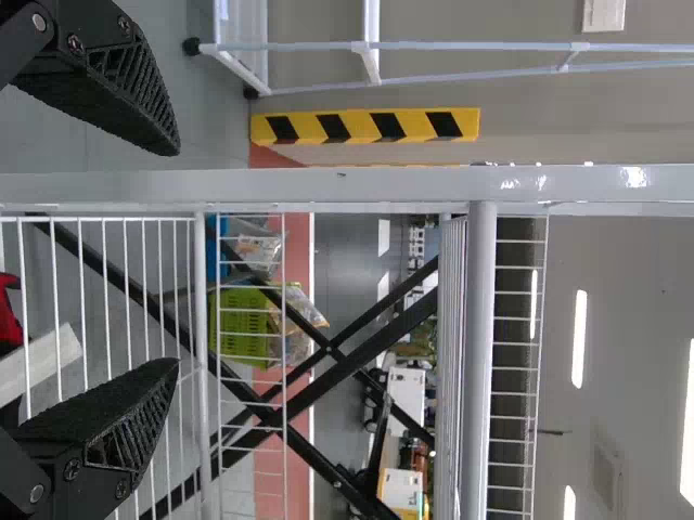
- Quick one: depth of the spot at pixel column 294, row 161 (meters)? No need to be exact.
= 2.0
- the depth at the spot at pixel column 672, row 29 (meters)? No need to be exact.
= 1.3
- I'd like the distance from the camera to the spot at pixel column 502, row 101. Report lengths in meters. No need to be exact.
= 1.4
- Estimate how far the spot at pixel column 515, row 73 lies from the spot at pixel column 99, row 189 in the physical scene. Report lengths in meters. No need to be exact.
= 1.3
- Check: the spot at pixel column 99, row 189 nearer than 0.1 m to camera? True or false?
= False.
- What is the true 3D distance from the spot at pixel column 528, row 160 to the spot at pixel column 502, row 101 (meters)? No need to be exact.
= 0.6
- What's the distance to the spot at pixel column 464, row 88 from the camera position (meters)? No need to be exact.
= 1.4
